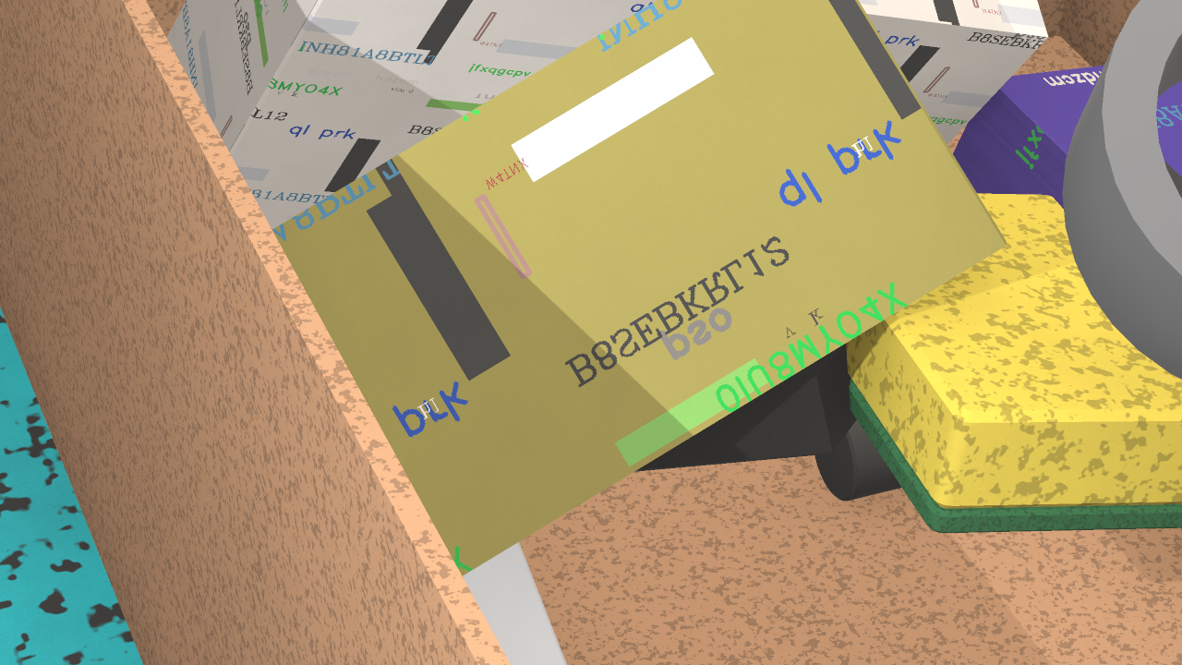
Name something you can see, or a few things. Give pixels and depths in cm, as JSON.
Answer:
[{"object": "sponge", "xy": [1020, 395], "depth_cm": 63.8}]

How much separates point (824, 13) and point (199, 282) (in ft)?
0.56

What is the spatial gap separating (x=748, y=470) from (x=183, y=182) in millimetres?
287

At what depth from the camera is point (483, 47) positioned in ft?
2.38

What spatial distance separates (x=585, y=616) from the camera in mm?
766

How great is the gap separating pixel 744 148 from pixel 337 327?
0.339ft

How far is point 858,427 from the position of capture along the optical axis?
0.79 metres

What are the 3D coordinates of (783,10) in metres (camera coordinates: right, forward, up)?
(0.045, 0.661, 0.075)

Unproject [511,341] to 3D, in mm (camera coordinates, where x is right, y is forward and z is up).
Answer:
(-18, 654, -2)

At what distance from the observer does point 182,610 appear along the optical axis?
2.214 feet

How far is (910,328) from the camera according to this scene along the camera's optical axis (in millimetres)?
659

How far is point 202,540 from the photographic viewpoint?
63.1 cm

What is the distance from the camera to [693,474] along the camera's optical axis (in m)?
0.82

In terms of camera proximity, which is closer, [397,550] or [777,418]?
[397,550]

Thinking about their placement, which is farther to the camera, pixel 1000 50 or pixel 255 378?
pixel 1000 50

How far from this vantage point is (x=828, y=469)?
2.652 feet

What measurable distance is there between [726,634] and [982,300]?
0.443 feet
